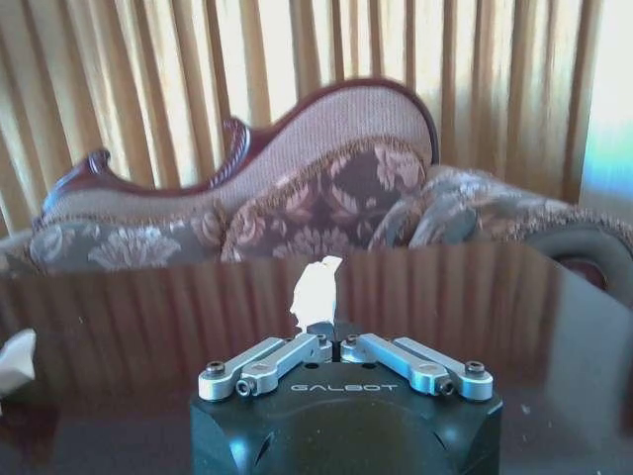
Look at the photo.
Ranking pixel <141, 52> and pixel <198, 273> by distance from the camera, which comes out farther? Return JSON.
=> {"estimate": "pixel <141, 52>"}
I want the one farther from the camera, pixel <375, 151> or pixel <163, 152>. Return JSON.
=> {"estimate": "pixel <163, 152>"}
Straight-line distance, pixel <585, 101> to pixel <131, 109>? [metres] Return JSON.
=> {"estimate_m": 2.36}
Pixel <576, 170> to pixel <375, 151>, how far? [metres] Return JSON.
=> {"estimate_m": 1.46}
